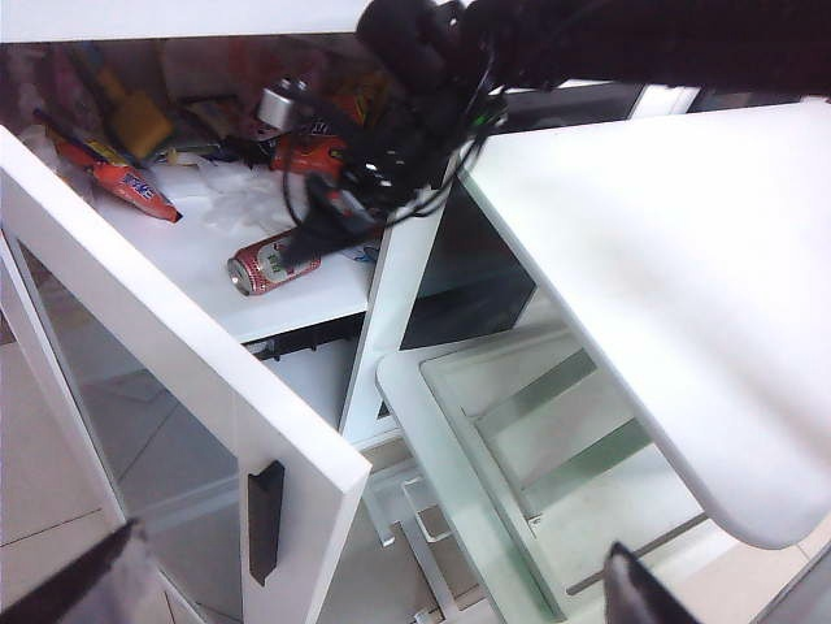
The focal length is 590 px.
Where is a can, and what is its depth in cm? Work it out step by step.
Location: (257, 269)
Edges: (262, 240), (282, 284)
Size in pixels = √((282 − 262)² + (284 − 240)²) = 48 px
Physical size ≈ 6.2 cm
Depth = focal length × physical size / size in pixels = 590 × 6.2 / 48 = 76.2 cm
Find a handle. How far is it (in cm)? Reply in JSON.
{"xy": [266, 484], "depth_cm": 26.3}
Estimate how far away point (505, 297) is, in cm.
98.8
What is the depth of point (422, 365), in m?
0.91
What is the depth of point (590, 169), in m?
0.64
